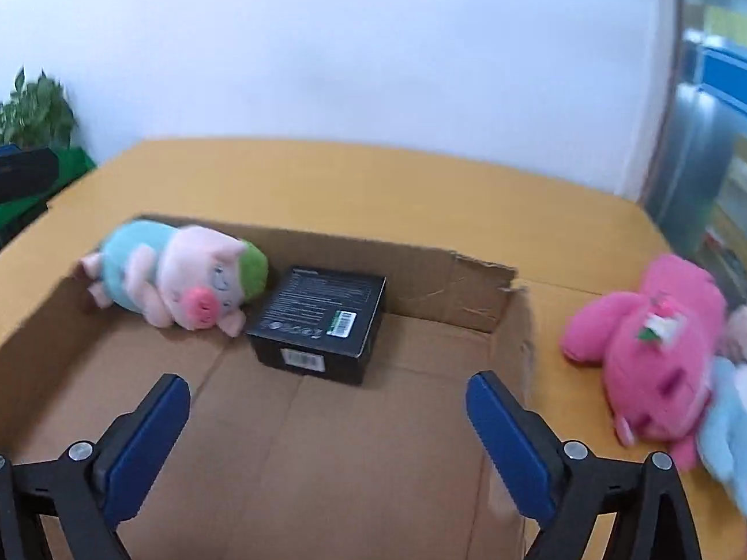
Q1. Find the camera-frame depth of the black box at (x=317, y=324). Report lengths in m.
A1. 0.291 m

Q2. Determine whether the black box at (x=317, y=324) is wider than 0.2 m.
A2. no

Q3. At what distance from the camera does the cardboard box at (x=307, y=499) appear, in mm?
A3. 220 mm

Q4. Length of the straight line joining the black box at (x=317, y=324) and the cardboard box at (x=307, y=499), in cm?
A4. 14.1 cm

